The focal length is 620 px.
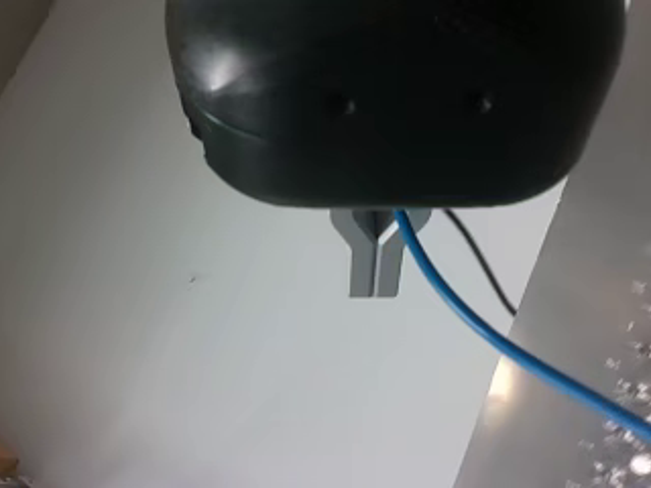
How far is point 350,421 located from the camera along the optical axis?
109.5 cm

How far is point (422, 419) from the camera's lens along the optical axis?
1.04 meters

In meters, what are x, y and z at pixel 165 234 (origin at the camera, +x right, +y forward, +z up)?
(-0.389, 1.508, 0.022)

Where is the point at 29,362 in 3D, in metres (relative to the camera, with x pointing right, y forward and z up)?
(-0.738, 1.538, -0.297)

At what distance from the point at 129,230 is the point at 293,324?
588mm

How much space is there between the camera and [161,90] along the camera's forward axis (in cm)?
175.3

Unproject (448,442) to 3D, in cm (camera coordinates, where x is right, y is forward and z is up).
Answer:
(20.1, 100.2, -32.4)

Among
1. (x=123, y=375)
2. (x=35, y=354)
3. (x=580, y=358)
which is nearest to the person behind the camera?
(x=580, y=358)

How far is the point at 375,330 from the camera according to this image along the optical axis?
1144mm

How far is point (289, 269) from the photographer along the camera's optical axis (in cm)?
129.1

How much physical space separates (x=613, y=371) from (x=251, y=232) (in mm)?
1138

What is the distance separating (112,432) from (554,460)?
122.6 cm

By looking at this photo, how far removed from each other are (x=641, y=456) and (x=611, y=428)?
1.6cm

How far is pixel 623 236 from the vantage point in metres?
0.31

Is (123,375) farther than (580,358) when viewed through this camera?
Yes

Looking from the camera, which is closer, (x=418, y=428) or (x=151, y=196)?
(x=418, y=428)

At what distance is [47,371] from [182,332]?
0.40 m

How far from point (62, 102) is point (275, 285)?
1.13m

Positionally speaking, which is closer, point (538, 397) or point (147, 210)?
point (538, 397)

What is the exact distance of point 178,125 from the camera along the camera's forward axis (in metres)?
1.66

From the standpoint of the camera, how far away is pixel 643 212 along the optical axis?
0.31 m

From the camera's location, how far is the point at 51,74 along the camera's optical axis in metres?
2.07

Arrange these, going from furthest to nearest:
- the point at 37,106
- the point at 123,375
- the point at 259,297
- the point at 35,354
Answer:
the point at 37,106
the point at 35,354
the point at 123,375
the point at 259,297
